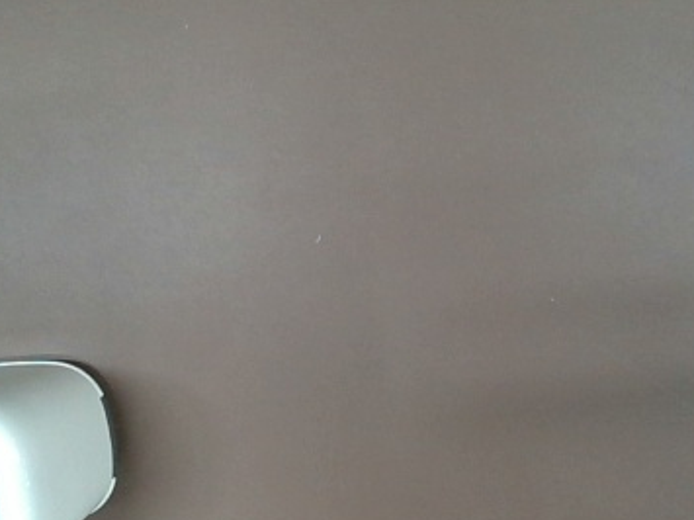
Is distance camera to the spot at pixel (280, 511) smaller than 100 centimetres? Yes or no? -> yes
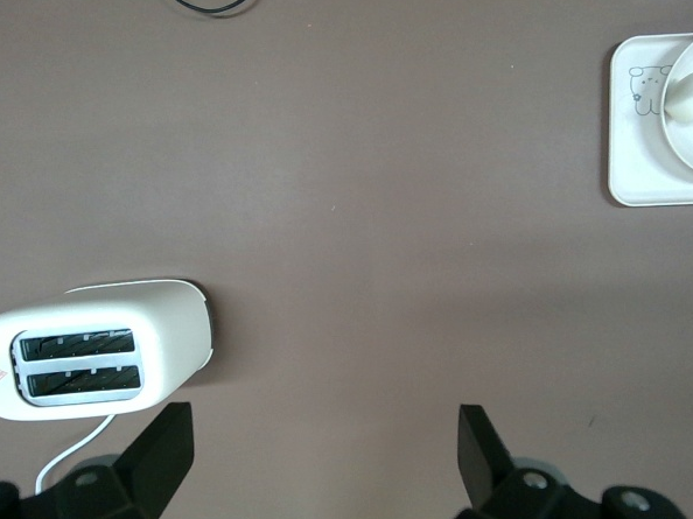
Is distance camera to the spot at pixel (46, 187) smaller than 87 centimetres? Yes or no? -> yes
